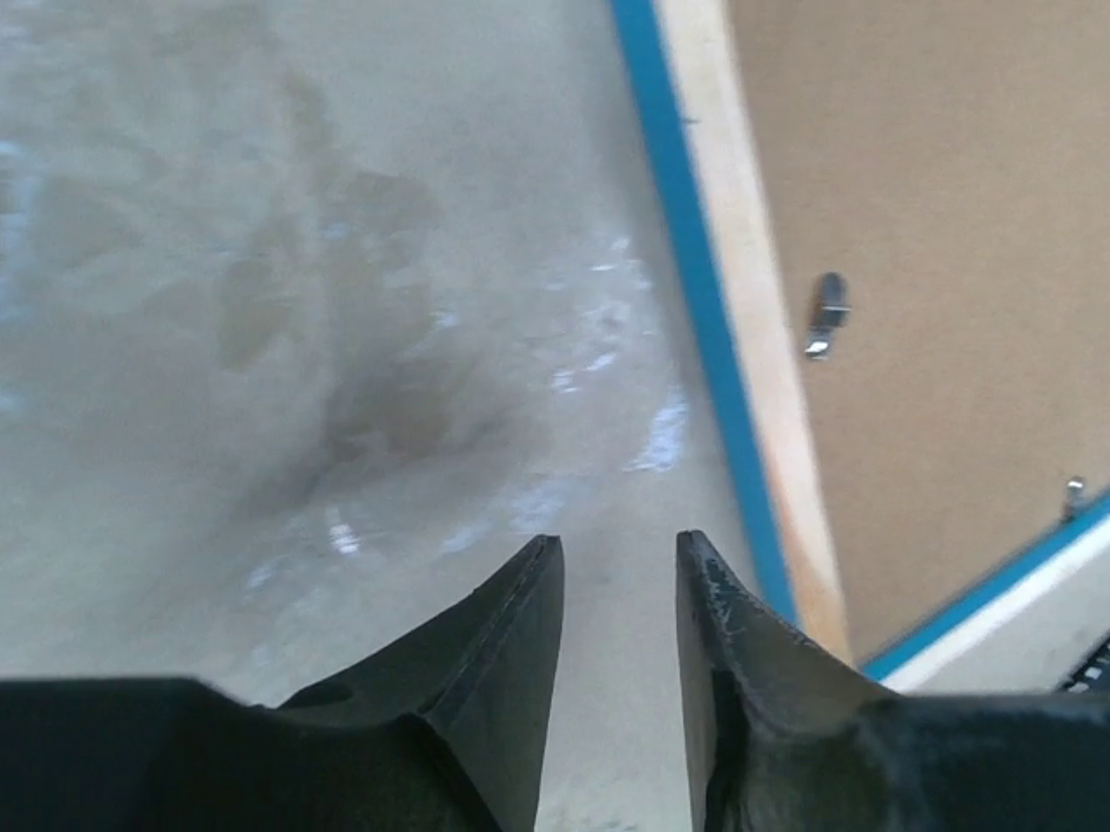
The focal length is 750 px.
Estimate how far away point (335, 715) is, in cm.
6.5
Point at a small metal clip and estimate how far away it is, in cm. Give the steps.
Location: (829, 316)
Opposite edges: (820, 359), (838, 274)
Size in the image = √((838 - 820)² + (359 - 274)²) = 87 px
True size ≈ 2.2 cm
Distance = focal length · true size / size in the image = 750 · 2.2 / 87 = 19.0 cm
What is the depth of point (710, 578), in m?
0.115
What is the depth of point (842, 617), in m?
0.227
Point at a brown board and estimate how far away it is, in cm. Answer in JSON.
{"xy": [1074, 174], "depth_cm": 21.8}
